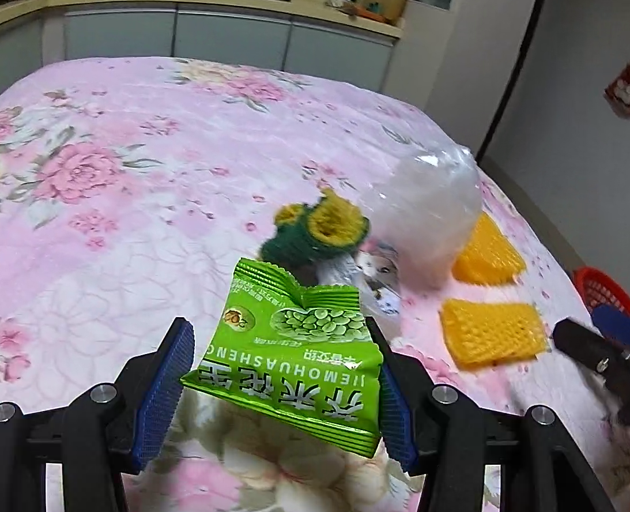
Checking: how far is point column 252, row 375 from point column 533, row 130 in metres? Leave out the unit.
2.514
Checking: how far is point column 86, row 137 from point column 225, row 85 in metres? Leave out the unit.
0.210
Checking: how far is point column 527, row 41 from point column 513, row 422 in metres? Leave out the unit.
2.595
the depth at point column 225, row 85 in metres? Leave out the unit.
0.409
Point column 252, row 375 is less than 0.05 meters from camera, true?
no
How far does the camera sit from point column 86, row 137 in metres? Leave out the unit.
0.258
